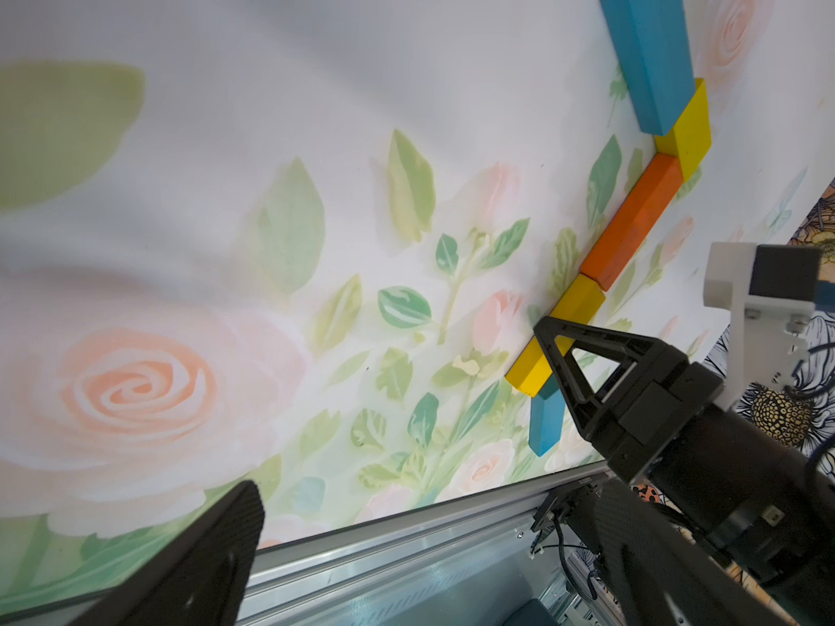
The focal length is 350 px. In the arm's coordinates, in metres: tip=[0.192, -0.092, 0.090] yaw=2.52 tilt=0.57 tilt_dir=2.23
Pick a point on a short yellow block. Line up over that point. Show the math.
Short yellow block: pixel (686, 129)
Spot straight below the gripper: (335, 326)
Offset right in the picture ~ 0.227 m
Offset up in the picture ~ 0.052 m
Picture right, in the arm's axes = (cos(yaw), sin(yaw)) = (cos(2.52), sin(2.52)) = (-0.813, 0.582)
Picture up, in the arm's axes = (-sin(yaw), cos(yaw)) = (-0.582, -0.813)
Move = offset right * picture right + offset up * picture up = 0.227 * (-0.813, 0.582) + 0.052 * (-0.582, -0.813) = (-0.215, 0.090) m
Goal = tip + move = (0.192, -0.092) + (-0.215, 0.090) = (-0.023, -0.002) m
Distance to move = sqrt((-0.215)**2 + 0.090**2) = 0.233 m
Lined up before the move (within 0.02 m)? 0.233 >= 0.02, so no
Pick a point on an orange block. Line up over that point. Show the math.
Orange block: pixel (634, 223)
Spot straight below the gripper: (335, 326)
Offset right in the picture ~ 0.198 m
Offset up in the picture ~ 0.002 m
Picture right, in the arm's axes = (cos(yaw), sin(yaw)) = (cos(2.52), sin(2.52)) = (-0.813, 0.582)
Picture up, in the arm's axes = (-sin(yaw), cos(yaw)) = (-0.582, -0.813)
Move = offset right * picture right + offset up * picture up = 0.198 * (-0.813, 0.582) + 0.002 * (-0.582, -0.813) = (-0.162, 0.114) m
Goal = tip + move = (0.192, -0.092) + (-0.162, 0.114) = (0.030, 0.022) m
Distance to move = sqrt((-0.162)**2 + 0.114**2) = 0.198 m
Lined up before the move (within 0.02 m)? 0.198 >= 0.02, so no
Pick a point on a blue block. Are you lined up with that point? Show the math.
Blue block: pixel (649, 58)
Spot straight below the gripper: (335, 326)
Offset right in the picture ~ 0.170 m
Offset up in the picture ~ 0.087 m
Picture right, in the arm's axes = (cos(yaw), sin(yaw)) = (cos(2.52), sin(2.52)) = (-0.813, 0.582)
Picture up, in the arm's axes = (-sin(yaw), cos(yaw)) = (-0.582, -0.813)
Move = offset right * picture right + offset up * picture up = 0.170 * (-0.813, 0.582) + 0.087 * (-0.582, -0.813) = (-0.189, 0.028) m
Goal = tip + move = (0.192, -0.092) + (-0.189, 0.028) = (0.003, -0.064) m
Distance to move = sqrt((-0.189)**2 + 0.028**2) = 0.191 m
Lined up (within 0.02 m)? 0.191 >= 0.02, so no
